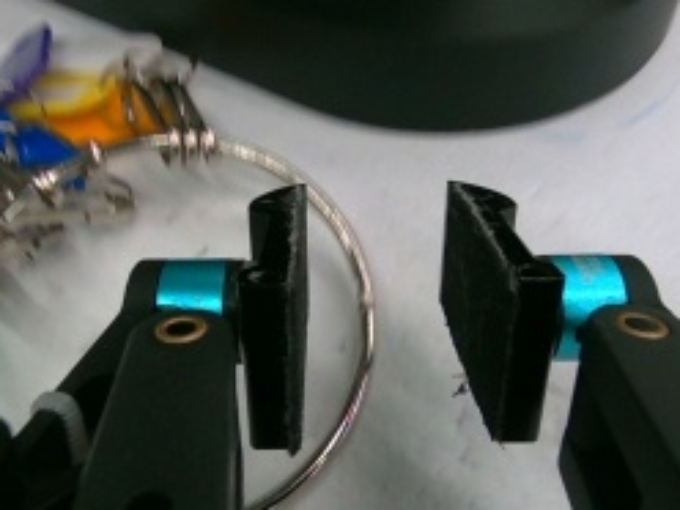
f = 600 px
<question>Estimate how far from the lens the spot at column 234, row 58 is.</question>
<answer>17.1 cm.</answer>
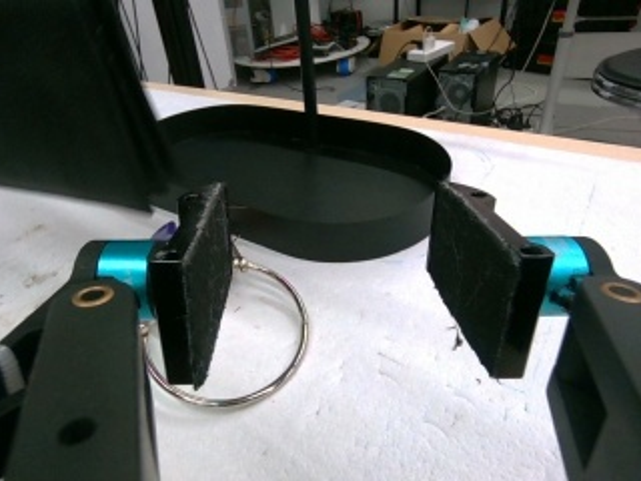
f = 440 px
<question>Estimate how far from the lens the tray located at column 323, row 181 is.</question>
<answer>36.3 cm.</answer>
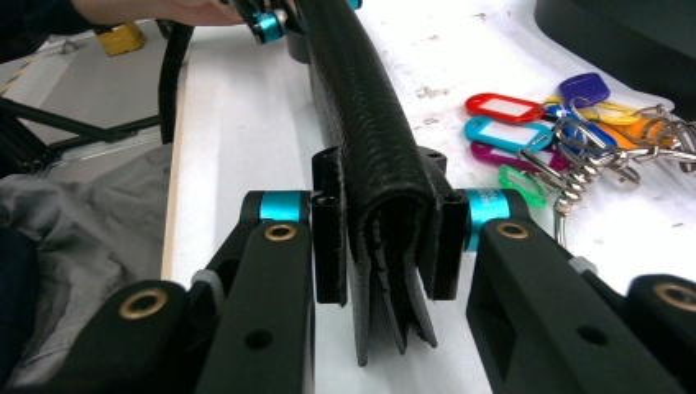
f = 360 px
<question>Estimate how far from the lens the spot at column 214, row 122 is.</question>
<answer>26.3 cm.</answer>
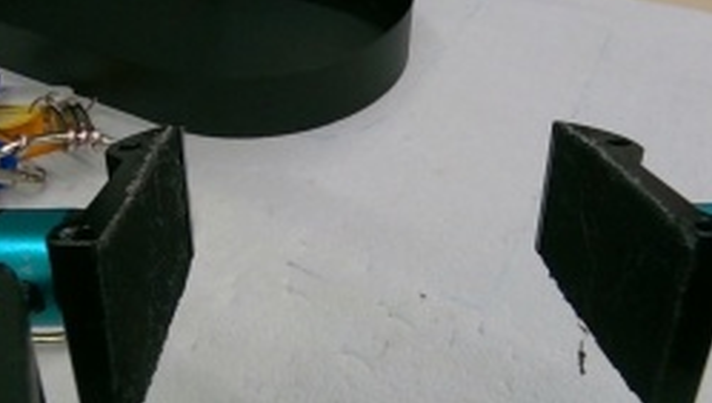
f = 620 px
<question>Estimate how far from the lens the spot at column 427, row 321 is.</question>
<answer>19.4 cm.</answer>
